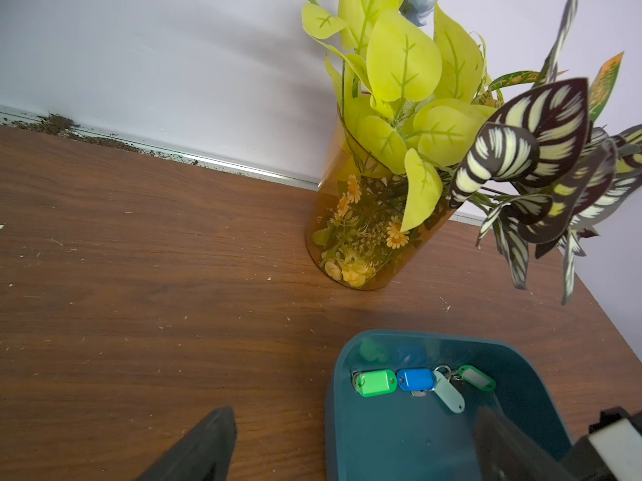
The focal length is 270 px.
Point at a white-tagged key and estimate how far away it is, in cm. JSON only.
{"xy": [446, 389], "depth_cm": 31.2}
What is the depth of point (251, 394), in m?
0.243
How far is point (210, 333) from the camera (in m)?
0.260
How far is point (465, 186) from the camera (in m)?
0.148
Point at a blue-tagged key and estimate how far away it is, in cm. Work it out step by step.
Position in the image: (414, 379)
Endpoints: (397, 380), (436, 379)
Size in the image = sqrt((436 - 397)^2 + (380 - 379)^2) = 39 px
Physical size ≈ 4.7 cm
Depth = focal length * physical size / size in the image = 270 * 4.7 / 39 = 32.5 cm
